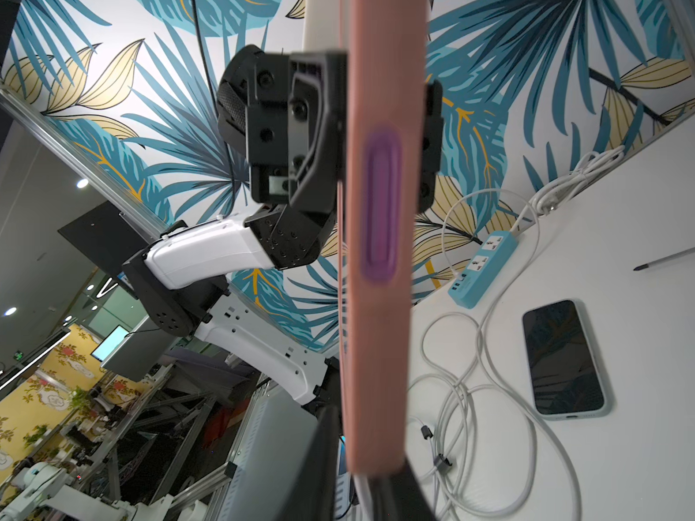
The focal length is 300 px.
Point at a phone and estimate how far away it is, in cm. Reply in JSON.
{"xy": [569, 395], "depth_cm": 33.9}
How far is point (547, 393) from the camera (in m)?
0.356
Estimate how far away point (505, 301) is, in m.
0.504
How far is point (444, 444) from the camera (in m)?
0.415
